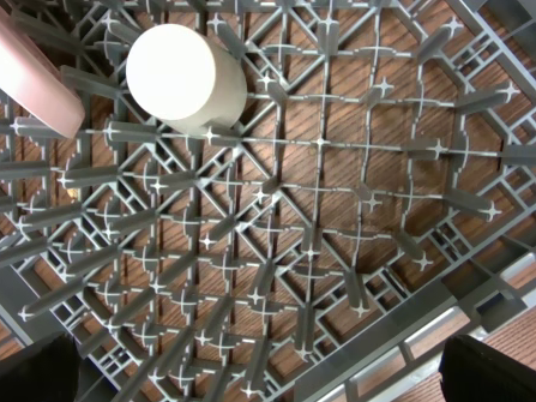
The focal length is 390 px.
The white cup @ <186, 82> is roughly 57 mm across.
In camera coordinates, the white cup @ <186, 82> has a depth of 239 mm.
